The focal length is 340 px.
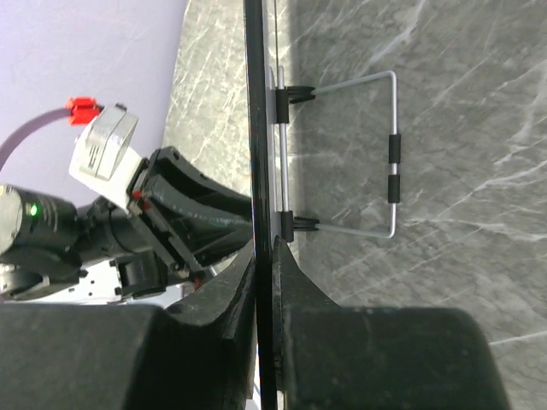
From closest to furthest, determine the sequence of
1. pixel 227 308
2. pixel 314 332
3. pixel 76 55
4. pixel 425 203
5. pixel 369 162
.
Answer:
pixel 314 332, pixel 227 308, pixel 425 203, pixel 369 162, pixel 76 55

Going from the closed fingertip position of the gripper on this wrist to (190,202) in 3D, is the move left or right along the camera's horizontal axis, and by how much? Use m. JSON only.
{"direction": "left", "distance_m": 0.070}

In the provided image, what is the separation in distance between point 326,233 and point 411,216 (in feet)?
0.355

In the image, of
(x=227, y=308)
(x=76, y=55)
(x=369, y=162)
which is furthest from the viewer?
(x=76, y=55)

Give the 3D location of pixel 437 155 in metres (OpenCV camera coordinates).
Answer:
(0.130, -0.039, 0.276)

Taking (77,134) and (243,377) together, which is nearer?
(243,377)

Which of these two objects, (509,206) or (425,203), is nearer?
(509,206)

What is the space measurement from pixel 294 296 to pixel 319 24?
1.171 feet

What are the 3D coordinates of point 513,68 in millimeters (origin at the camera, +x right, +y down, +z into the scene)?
(161, -93, 229)

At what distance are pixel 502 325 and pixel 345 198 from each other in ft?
0.570

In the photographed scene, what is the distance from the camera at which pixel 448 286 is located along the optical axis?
0.278 m

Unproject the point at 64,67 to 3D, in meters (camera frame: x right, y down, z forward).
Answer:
(-0.385, -0.242, 0.592)

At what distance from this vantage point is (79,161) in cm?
24.2

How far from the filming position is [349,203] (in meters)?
0.352

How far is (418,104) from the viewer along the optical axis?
28.4 centimetres

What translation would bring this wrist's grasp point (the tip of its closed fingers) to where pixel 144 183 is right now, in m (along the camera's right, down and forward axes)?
(-0.103, -0.035, 0.118)

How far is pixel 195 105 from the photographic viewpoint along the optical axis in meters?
0.611

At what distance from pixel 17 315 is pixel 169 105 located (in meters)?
0.732

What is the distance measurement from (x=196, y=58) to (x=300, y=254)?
404 millimetres

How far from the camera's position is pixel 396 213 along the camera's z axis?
31.0 centimetres

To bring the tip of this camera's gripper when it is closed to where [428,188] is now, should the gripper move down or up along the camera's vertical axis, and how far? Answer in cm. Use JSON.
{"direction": "up", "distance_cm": 3.1}

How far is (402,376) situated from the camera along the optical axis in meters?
0.030

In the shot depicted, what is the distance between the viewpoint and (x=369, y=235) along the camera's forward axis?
0.334 metres

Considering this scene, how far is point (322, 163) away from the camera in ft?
1.237

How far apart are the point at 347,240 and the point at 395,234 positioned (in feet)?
0.192

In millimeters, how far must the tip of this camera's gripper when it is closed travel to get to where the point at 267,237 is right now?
31

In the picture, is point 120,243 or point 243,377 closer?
point 243,377
